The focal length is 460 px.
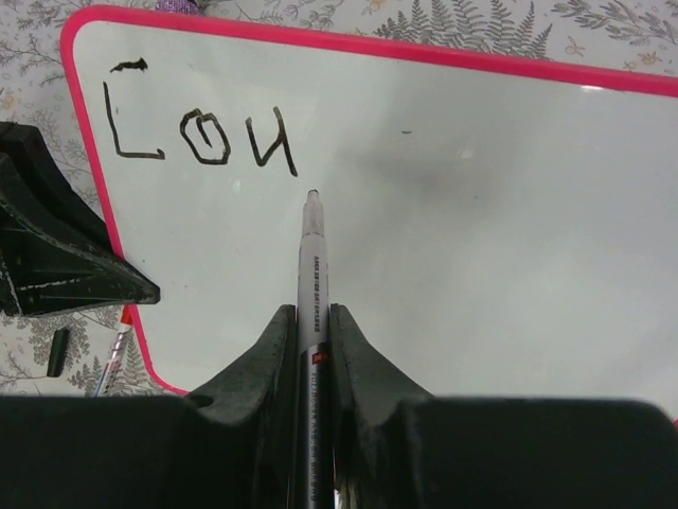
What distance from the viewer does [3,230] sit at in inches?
9.21

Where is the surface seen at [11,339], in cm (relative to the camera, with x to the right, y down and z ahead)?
(-30.0, 7.8, 39.9)

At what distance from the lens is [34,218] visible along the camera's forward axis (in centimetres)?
23.7

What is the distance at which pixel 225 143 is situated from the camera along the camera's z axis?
0.723 feet

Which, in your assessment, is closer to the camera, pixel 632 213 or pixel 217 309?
pixel 632 213

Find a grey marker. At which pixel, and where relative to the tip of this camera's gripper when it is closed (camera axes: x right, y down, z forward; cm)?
(311,256), offset (0.0, -2.0, -0.8)

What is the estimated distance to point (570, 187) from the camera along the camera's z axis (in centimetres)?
20.0

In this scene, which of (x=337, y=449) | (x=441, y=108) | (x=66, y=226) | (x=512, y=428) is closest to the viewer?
(x=512, y=428)

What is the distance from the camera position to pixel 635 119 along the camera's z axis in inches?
7.09

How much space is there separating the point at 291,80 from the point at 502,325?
16.6 cm

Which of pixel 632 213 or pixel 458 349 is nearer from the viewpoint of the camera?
pixel 632 213

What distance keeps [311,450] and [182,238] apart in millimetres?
193

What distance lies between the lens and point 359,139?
0.206 metres

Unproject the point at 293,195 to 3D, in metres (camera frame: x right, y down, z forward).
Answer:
(-0.023, -0.029, 0.230)

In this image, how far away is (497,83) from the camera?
0.596ft

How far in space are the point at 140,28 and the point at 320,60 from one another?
3.21 inches

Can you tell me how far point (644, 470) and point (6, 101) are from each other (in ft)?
1.884

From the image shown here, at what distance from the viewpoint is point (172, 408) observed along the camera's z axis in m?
0.034
